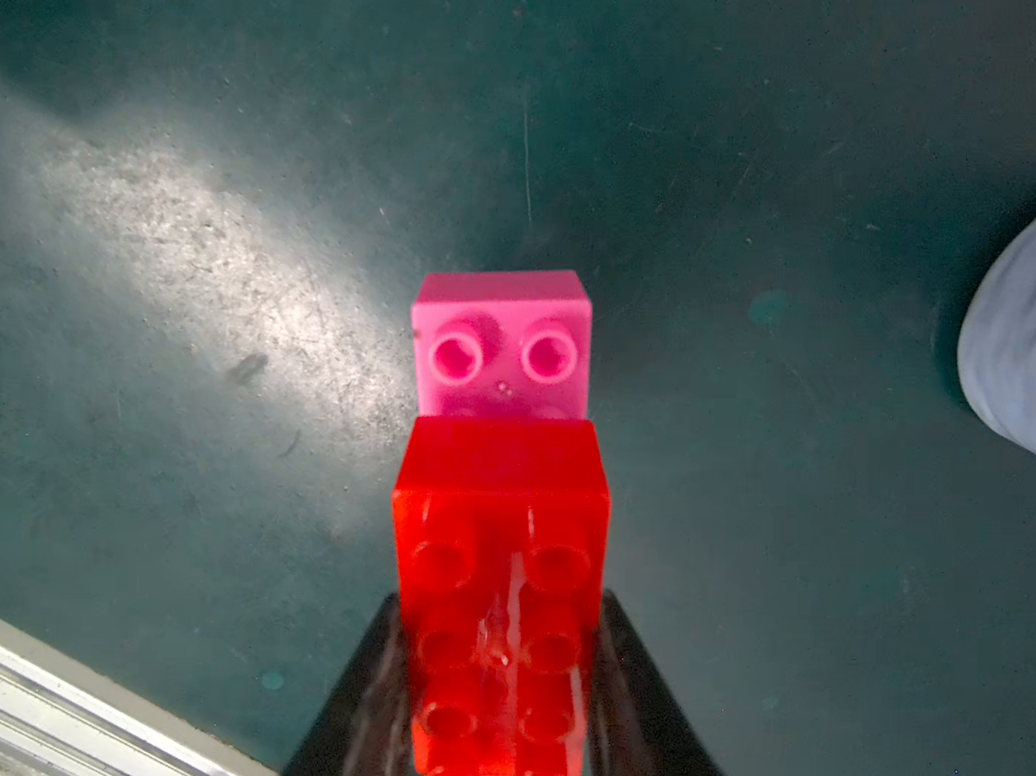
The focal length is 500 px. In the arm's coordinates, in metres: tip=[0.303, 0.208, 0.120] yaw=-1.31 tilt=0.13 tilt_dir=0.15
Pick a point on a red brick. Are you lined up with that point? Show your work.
Red brick: at (498, 579)
Where the gripper would land: (482, 626)
Offset right in the picture ≈ 0.002 m
Offset up in the picture ≈ 0.020 m
Picture right, in the arm's axes = (cos(yaw), sin(yaw)) = (cos(-1.31), sin(-1.31)) = (0.258, -0.966)
Picture up, in the arm's axes = (-sin(yaw), cos(yaw)) = (0.966, 0.258)
Move = offset right × picture right + offset up × picture up = 0.002 × (0.258, -0.966) + 0.020 × (0.966, 0.258) = (0.020, 0.003) m
Goal = tip + move = (0.303, 0.208) + (0.020, 0.003) = (0.323, 0.211) m
Length of the move = √(0.020² + 0.003²) = 0.02022 m
Lined up (within 0.02 m)? 0.02022 ≥ 0.02, so no
